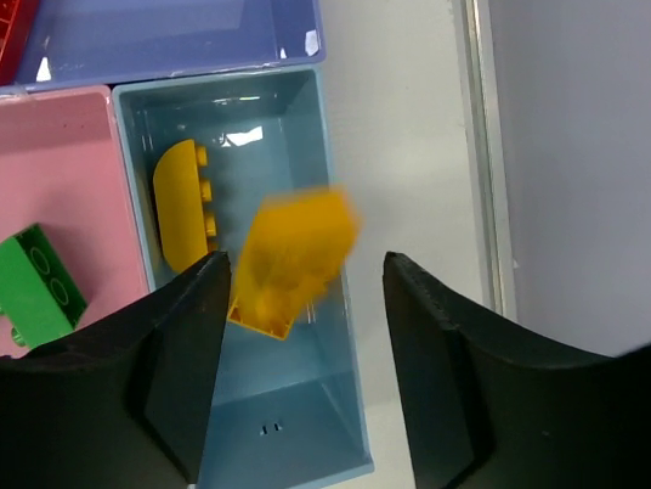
- If the image is given a quarter turn counterclockwise, would the green brick located at (34, 291) end up above or below the yellow lego located at (188, 226)?
- below
- If the robot clears objects from right to left in the image, which does it pick first, the yellow lego located at (188, 226) or the green brick located at (34, 291)?
- the yellow lego
